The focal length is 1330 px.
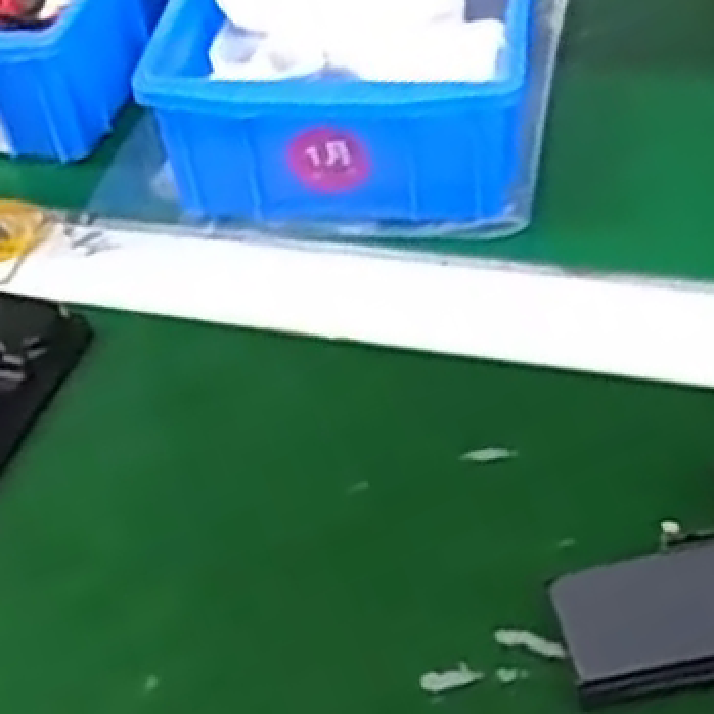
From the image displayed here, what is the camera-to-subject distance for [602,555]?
372 mm

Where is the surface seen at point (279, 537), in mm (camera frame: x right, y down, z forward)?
(-22, 51, 385)

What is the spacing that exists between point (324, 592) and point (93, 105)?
244mm

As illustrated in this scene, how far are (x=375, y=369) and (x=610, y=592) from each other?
11.4 cm

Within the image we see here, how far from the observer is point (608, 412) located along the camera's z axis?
410mm

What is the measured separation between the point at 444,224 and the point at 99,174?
147 millimetres

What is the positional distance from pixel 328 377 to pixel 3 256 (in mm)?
144

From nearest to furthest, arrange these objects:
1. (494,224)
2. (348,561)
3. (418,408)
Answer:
(348,561) < (418,408) < (494,224)

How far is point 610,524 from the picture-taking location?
37.8 cm

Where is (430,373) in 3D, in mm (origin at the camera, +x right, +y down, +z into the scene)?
(24, 5, 431)

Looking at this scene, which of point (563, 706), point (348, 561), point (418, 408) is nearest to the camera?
point (563, 706)

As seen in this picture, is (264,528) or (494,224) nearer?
(264,528)

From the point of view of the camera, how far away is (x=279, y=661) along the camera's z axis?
1.164ft

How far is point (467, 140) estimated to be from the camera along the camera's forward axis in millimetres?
447

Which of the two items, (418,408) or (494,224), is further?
(494,224)

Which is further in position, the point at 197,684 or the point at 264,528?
the point at 264,528

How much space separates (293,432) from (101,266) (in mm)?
116

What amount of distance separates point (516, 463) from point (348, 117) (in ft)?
0.434

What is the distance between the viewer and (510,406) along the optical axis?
1.371ft

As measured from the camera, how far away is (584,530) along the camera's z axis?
37.9 cm

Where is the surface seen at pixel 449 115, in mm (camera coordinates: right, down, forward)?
(31, -80, 440)

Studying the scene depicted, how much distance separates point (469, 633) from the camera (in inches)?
14.38

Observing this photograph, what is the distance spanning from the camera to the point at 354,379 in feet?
1.407
